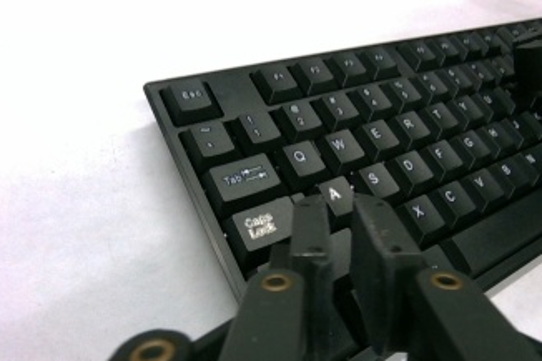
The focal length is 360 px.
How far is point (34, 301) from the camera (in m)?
0.11
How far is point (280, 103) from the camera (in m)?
0.15
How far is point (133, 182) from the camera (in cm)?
13.8
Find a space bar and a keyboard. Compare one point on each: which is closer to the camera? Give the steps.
Space bar: at (479, 247), depth: about 13.9 cm
Keyboard: at (403, 120), depth: about 16.1 cm
Comparison: 13.9 < 16.1
Closer: space bar
